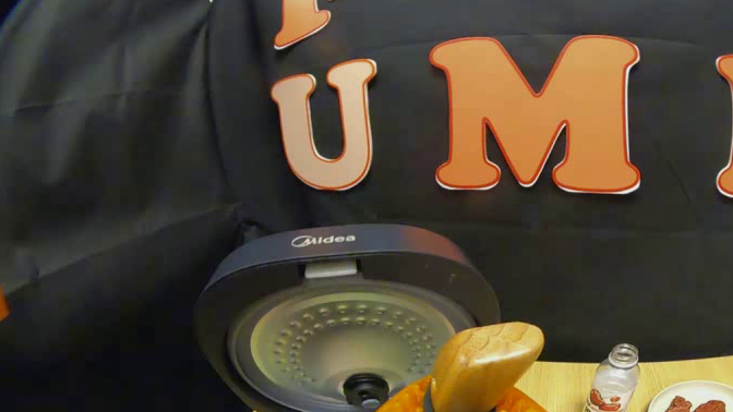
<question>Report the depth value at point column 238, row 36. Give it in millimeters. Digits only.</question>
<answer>879</answer>
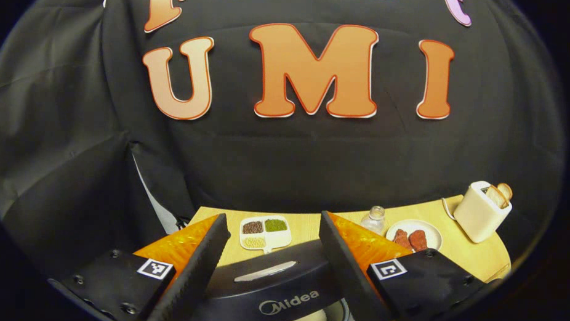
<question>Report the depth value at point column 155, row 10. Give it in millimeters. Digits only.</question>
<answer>393</answer>
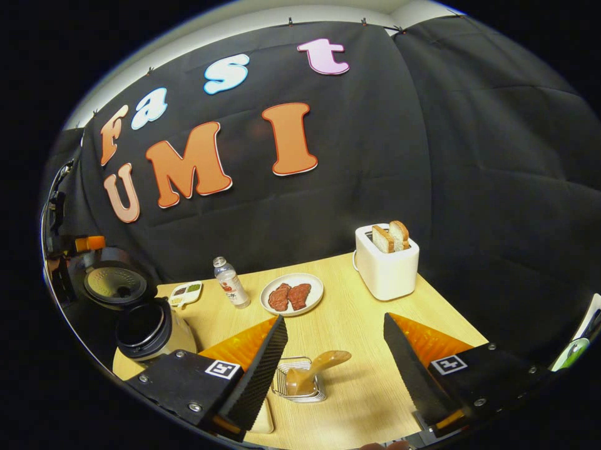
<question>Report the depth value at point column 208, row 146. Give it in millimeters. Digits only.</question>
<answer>655</answer>
